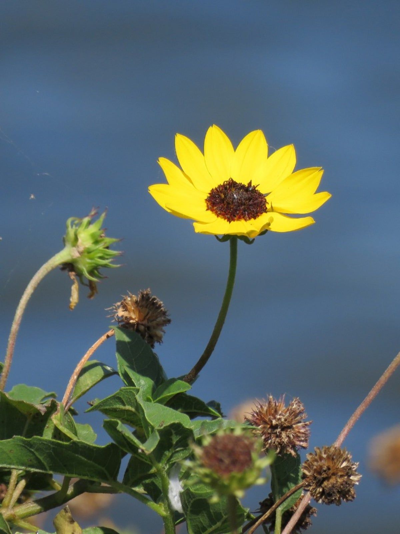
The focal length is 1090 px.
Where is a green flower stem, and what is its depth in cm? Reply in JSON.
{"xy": [221, 313], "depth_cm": 36.4}
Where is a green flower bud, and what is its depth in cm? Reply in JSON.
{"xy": [87, 252], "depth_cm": 37.8}
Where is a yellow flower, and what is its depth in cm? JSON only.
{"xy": [238, 185], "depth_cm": 41.3}
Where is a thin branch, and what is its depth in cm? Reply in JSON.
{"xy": [80, 367], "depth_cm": 37.7}
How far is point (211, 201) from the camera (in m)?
0.412
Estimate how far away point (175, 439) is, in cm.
32.9
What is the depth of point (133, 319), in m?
0.394
